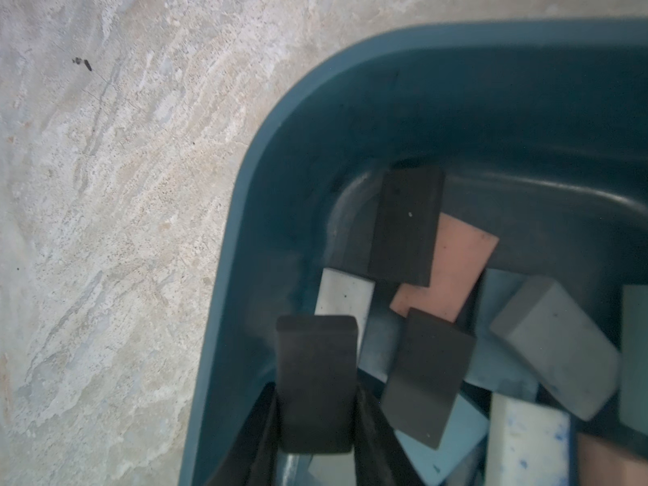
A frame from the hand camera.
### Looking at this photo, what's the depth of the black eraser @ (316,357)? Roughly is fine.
8 cm

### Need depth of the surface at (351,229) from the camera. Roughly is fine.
13 cm

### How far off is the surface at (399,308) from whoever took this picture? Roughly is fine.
12 cm

